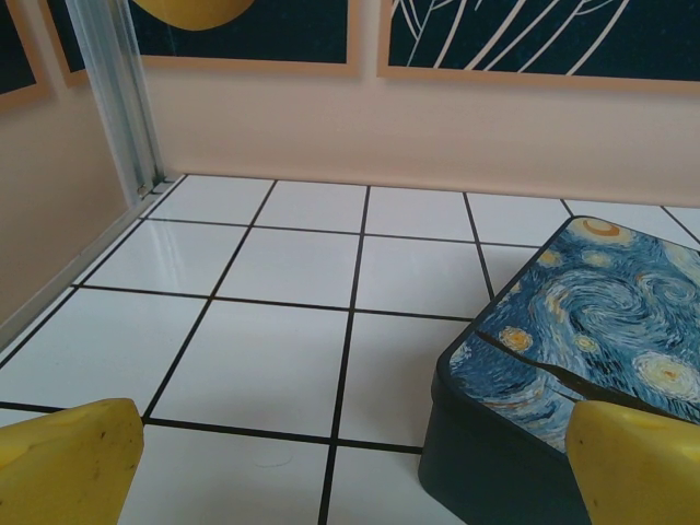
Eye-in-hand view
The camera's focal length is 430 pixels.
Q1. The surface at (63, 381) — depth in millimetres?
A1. The surface at (63, 381) sits about 243mm away.

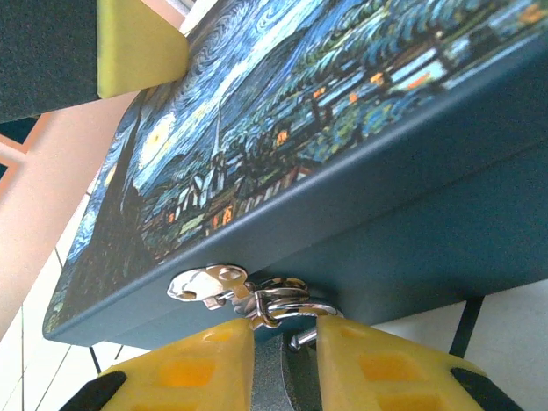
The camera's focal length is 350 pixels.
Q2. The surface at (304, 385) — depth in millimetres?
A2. The surface at (304, 385) sits about 107mm away.

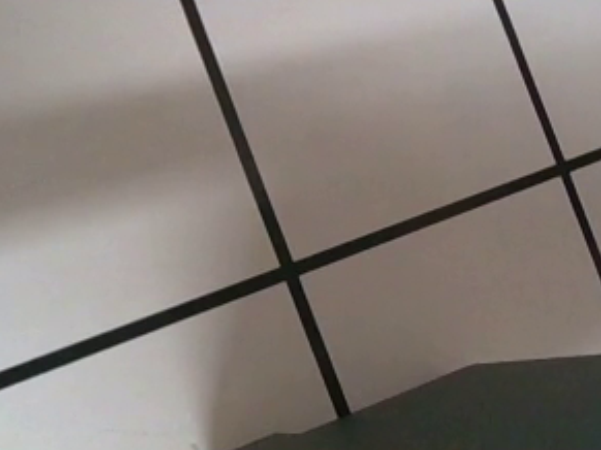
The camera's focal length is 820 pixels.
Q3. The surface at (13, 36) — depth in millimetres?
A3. The surface at (13, 36) sits about 207mm away.

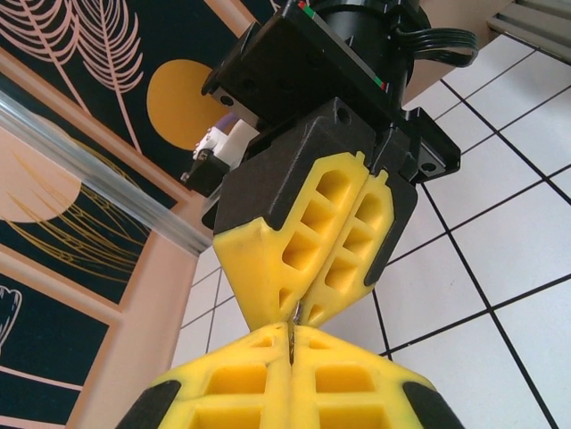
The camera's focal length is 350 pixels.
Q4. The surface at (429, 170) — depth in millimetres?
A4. The surface at (429, 170) sits about 155mm away.

